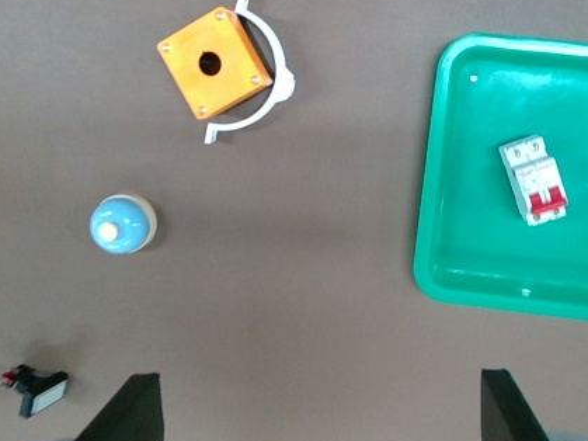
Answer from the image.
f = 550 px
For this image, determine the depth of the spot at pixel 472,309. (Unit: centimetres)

56.0

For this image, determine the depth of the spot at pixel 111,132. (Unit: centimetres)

59.0

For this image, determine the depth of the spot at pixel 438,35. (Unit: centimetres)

49.7

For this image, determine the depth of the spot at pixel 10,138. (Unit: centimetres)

61.6

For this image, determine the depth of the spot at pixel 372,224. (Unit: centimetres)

55.8

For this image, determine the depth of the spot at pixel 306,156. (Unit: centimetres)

55.4

